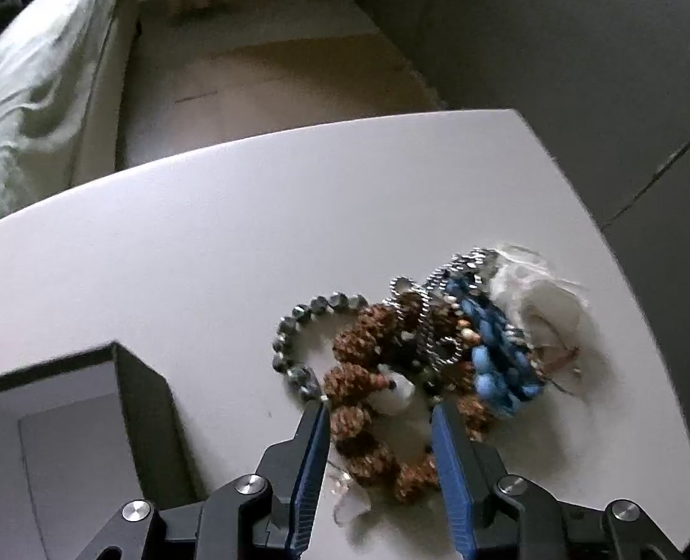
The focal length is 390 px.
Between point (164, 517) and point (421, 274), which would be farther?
point (421, 274)

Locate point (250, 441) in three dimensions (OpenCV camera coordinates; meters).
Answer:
(-0.044, 0.073, 0.162)

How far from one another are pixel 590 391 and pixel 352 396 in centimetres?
14.4

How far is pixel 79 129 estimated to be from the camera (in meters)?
0.465

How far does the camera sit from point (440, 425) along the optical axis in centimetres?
10.4

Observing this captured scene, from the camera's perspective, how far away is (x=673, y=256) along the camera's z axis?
1.430ft

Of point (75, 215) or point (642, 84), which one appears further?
point (642, 84)

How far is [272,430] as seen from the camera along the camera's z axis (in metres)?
0.166

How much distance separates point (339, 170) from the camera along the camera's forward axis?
23.8 cm

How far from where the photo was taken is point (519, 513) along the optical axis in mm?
63

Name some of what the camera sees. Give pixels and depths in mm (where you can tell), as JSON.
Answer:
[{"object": "white table", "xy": [188, 228], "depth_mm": 210}, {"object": "brown bead bracelet", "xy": [370, 416]}, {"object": "open black box", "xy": [62, 441], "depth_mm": 145}]

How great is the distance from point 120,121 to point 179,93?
0.595ft

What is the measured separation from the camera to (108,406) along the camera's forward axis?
158 mm

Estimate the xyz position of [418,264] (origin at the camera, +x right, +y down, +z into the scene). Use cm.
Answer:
(4.1, -0.9, 21.2)

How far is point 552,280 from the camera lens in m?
0.181

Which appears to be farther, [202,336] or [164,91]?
[164,91]

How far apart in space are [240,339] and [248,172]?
0.108 m

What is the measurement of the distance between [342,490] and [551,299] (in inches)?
5.59
